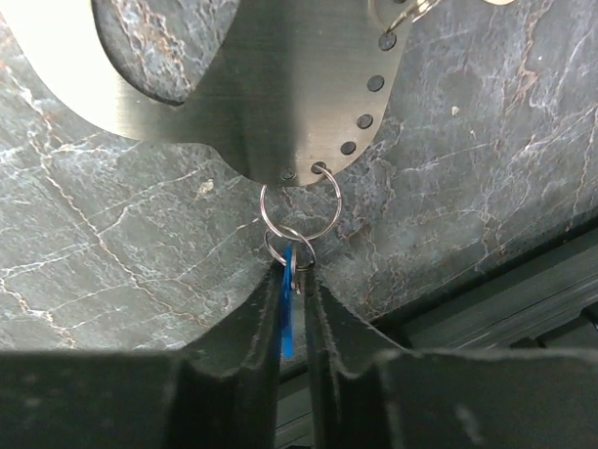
Input: What's the z-distance of the surface at (176, 34) from the camera? Round it.
Output: 9 cm
Input: Tell me the distance from the viewpoint to the surface at (81, 117). Round it.
Output: 9 cm
Input: Let me know the depth of the surface at (242, 398). Round it.
Output: 7 cm
Input: Is the surface at (595, 191) farther from the camera than the surface at (234, 377)?
Output: yes
Input: distance from camera to the surface at (13, 101)? Round it.
Output: 9 cm
Input: Tell me if the surface at (485, 94) is nearer to the camera than 30 cm.
Output: yes
